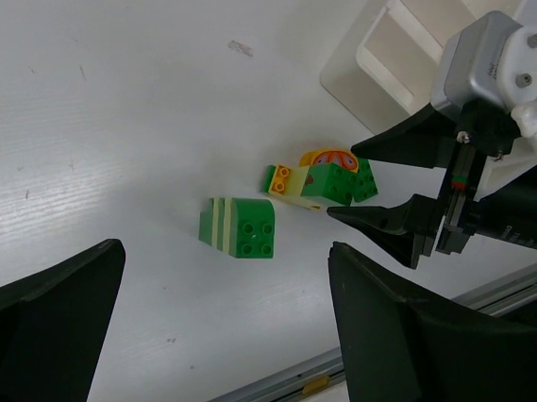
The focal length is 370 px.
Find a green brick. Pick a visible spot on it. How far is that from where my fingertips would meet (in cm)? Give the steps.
Where the fingertips would meet: pixel (219, 249), depth: about 14.9 cm
Green brick: pixel (330, 183), depth: about 32.3 cm
Forward = object depth - fingertip depth = 32.3 - 14.9 = 17.4 cm
Right of the fingertips: about 8.9 cm
Down from the fingertips: about -3.8 cm
Straight-line distance = sqrt(forward^2 + right^2 + down^2) = sqrt(17.4^2 + 8.9^2 + (-3.8)^2) = 19.9 cm
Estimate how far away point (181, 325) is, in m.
0.41
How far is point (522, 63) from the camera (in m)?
0.15
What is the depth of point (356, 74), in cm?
38.9
